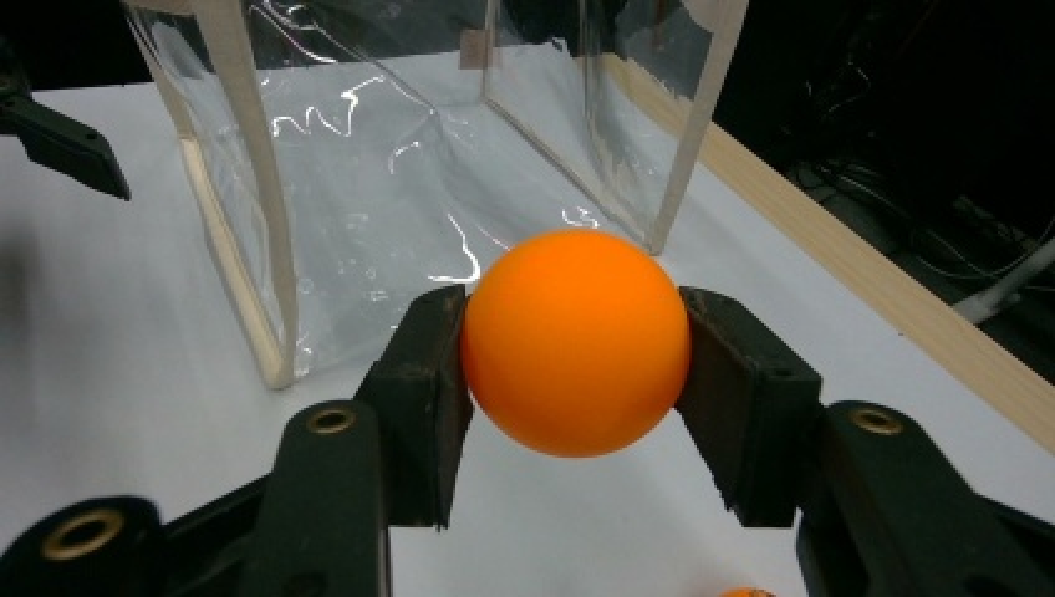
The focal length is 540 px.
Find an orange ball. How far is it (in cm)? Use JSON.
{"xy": [576, 344], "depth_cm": 7.8}
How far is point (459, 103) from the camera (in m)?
0.429
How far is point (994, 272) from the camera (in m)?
1.408
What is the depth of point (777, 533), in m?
0.240
